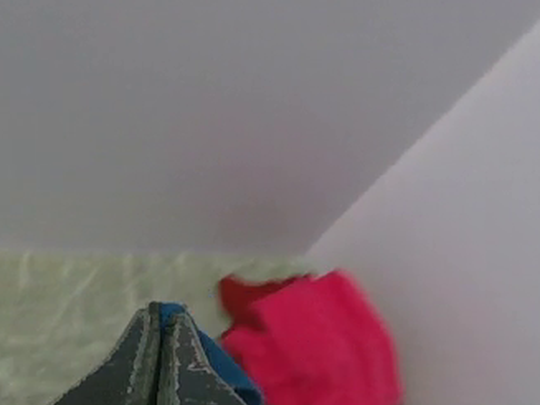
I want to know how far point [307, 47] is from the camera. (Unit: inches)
29.1 inches
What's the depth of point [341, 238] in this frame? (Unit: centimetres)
109.0 centimetres
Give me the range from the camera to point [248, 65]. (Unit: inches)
28.4 inches
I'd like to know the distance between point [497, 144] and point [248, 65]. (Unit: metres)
0.381 metres
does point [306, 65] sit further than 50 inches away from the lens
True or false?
false
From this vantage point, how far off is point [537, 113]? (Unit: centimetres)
87.1 centimetres
